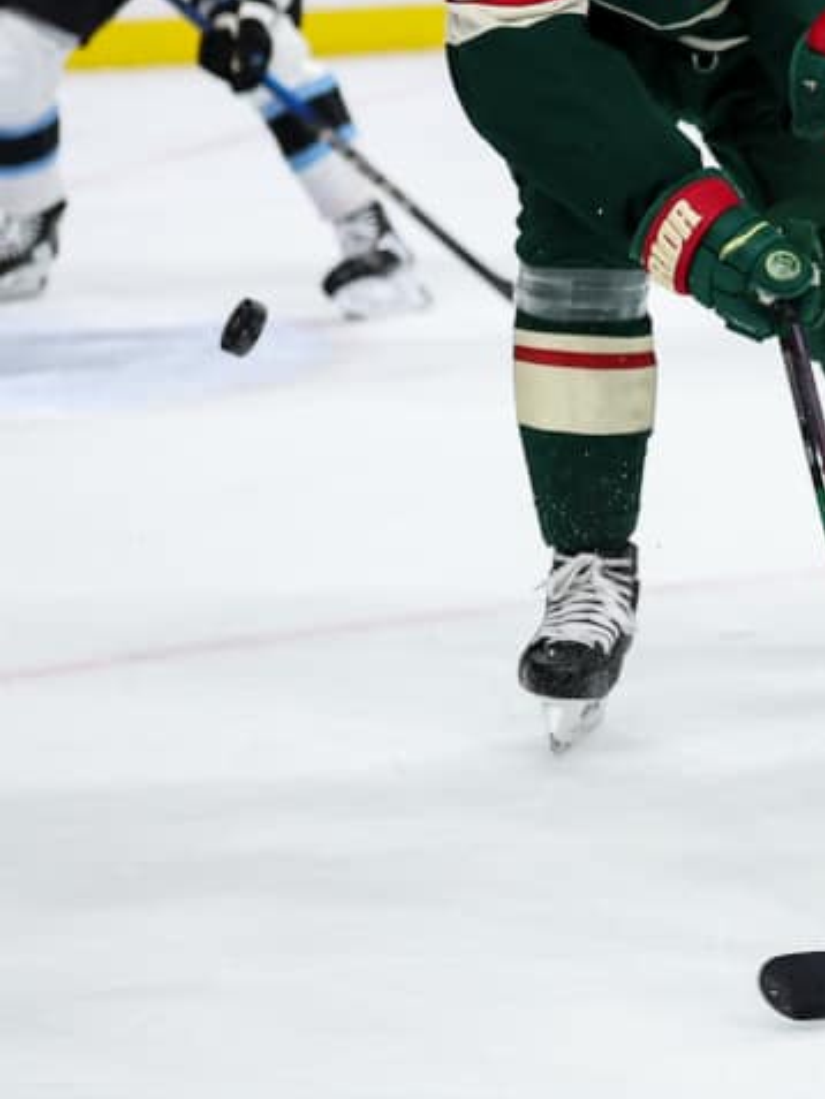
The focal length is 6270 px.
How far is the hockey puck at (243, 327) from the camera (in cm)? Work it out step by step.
Endpoints: (256, 300), (231, 356)
Real span: about 7.6 cm
Span in the image = sqrt((256 - 231)^2 + (356 - 300)^2) = 61 px
Distance from the camera = focal length * real span / span in the image = 6270 * 7.6 / 61 = 781.2 cm
